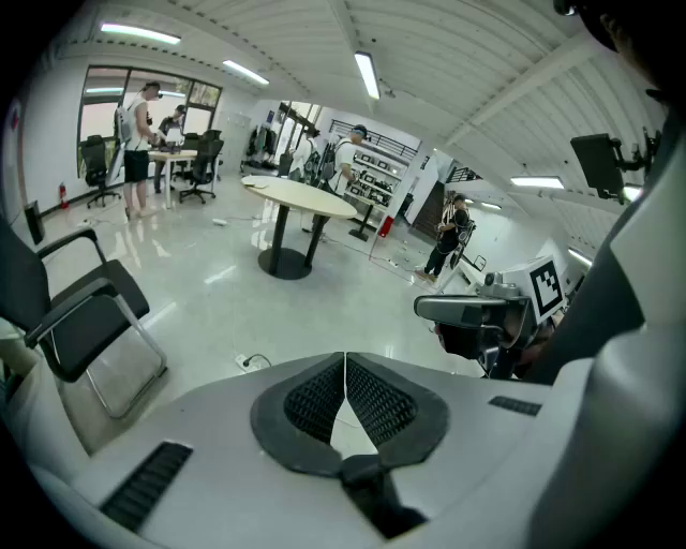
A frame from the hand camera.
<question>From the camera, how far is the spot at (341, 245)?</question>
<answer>2.626 m</answer>
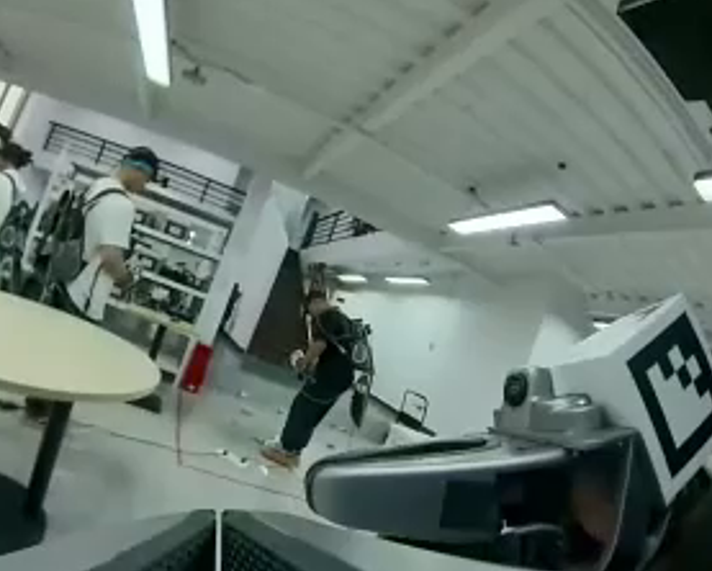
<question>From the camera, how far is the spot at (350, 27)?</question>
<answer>2.306 m</answer>
